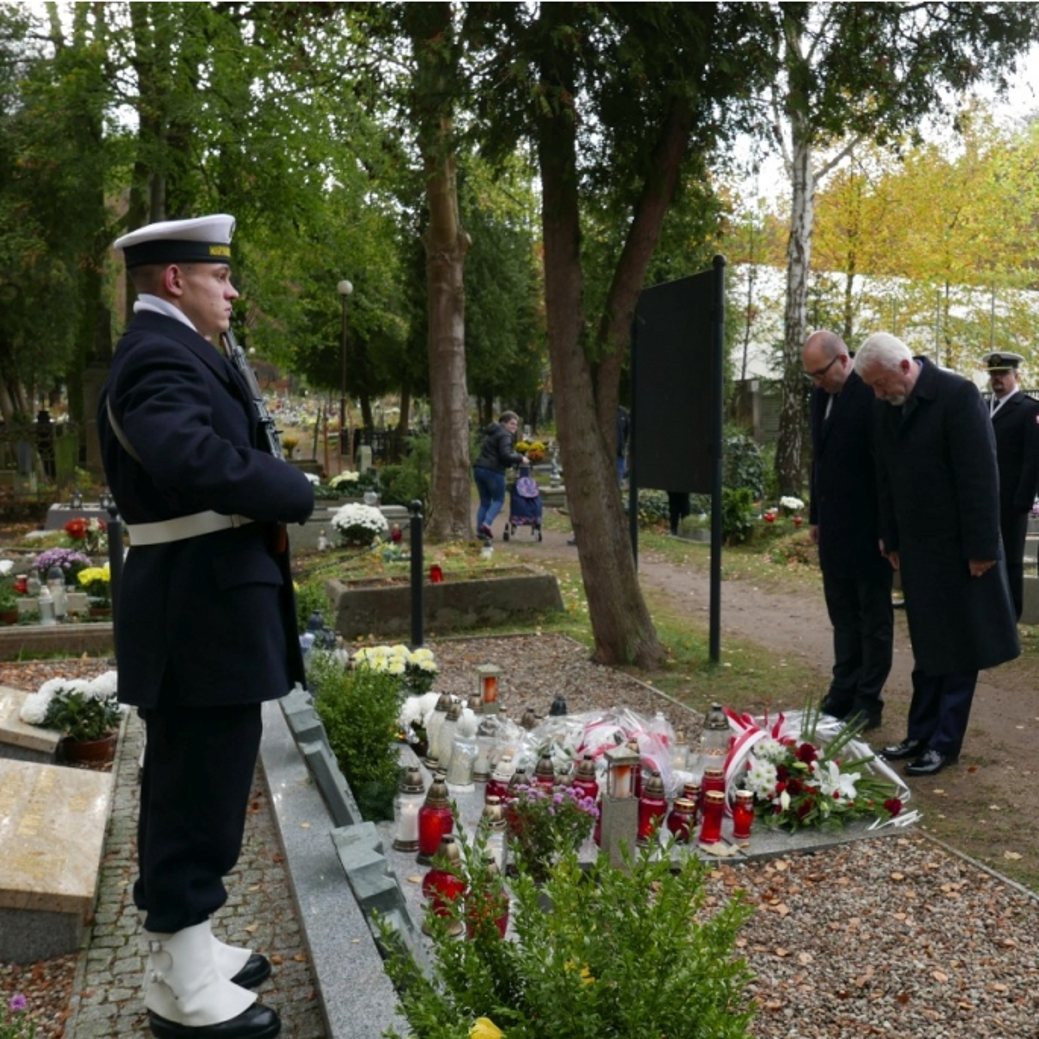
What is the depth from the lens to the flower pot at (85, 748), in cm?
578.1
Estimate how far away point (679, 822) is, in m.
4.707
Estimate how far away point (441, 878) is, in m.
3.572
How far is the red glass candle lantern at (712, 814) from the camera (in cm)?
474.2
